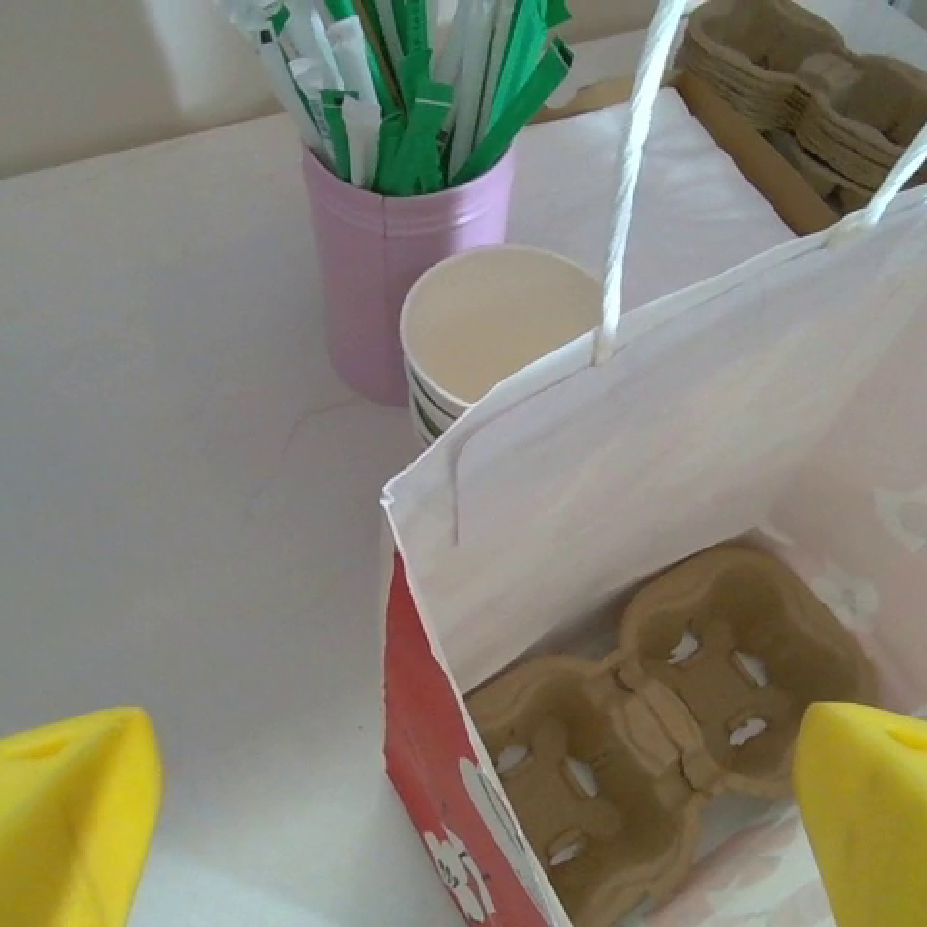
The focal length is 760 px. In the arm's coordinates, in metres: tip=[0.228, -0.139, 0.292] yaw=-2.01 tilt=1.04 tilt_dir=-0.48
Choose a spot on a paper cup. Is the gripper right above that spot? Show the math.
Paper cup: pixel (491, 309)
Spot straight below the gripper: (435, 902)
Error right in the picture ≈ 0.016 m
Error up in the picture ≈ 0.209 m
Picture right, in the arm's axes = (cos(yaw), sin(yaw)) = (cos(-2.01), sin(-2.01)) = (-0.425, -0.905)
Picture up, in the arm's axes = (-sin(yaw), cos(yaw)) = (0.905, -0.425)
Move = error right × picture right + error up × picture up = 0.016 × (-0.425, -0.905) + 0.209 × (0.905, -0.425) = (0.182, -0.103) m
New position = tip + move = (0.228, -0.139) + (0.182, -0.103) = (0.410, -0.242) m
Distance to move = √(0.182² + (-0.103)²) = 0.209 m
Lined up (within 0.02 m)? 0.209 ≥ 0.02, so no
